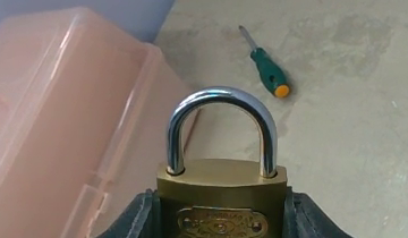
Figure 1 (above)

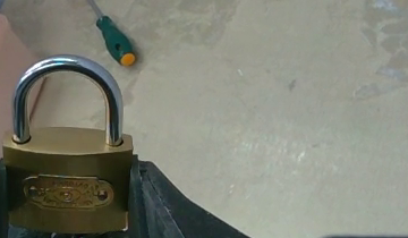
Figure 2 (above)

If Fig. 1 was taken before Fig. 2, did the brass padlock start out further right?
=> yes
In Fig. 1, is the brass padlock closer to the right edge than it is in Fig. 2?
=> yes
